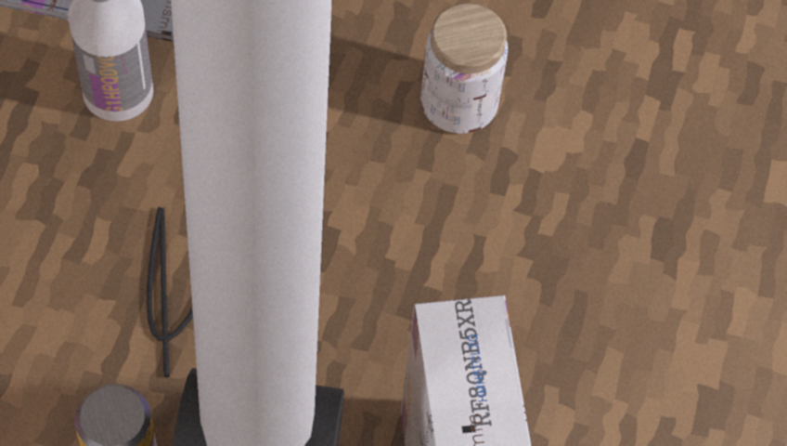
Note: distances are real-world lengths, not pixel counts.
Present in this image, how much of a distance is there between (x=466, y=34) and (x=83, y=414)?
0.44 metres

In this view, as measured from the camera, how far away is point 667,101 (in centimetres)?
161.4

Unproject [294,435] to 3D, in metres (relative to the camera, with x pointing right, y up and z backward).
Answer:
(-0.064, -0.136, -1.204)

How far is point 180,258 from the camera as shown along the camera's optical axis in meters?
1.52

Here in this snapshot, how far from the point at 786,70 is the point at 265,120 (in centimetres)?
84.3

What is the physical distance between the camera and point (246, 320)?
106.0 cm

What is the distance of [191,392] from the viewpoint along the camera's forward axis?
4.111 ft

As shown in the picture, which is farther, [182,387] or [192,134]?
[182,387]

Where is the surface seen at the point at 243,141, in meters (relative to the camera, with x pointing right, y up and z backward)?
(-0.073, 0.040, -0.913)

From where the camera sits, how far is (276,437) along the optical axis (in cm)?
119.0

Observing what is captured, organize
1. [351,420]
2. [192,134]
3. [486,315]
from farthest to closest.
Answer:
1. [351,420]
2. [486,315]
3. [192,134]

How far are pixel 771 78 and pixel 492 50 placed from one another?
0.28 m

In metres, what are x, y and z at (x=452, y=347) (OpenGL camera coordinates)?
(0.040, -0.085, -1.281)

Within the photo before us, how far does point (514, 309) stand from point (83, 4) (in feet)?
1.38

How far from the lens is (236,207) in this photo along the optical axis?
96.4 centimetres

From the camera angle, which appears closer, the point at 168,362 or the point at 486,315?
the point at 486,315

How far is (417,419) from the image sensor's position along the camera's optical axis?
1.35 m

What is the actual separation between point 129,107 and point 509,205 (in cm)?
32.7

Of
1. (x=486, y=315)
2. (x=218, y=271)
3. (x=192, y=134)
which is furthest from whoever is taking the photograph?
(x=486, y=315)

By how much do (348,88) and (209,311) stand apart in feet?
1.84

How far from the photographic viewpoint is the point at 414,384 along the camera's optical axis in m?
1.34

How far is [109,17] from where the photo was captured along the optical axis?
57.72 inches

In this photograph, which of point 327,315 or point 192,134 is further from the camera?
point 327,315
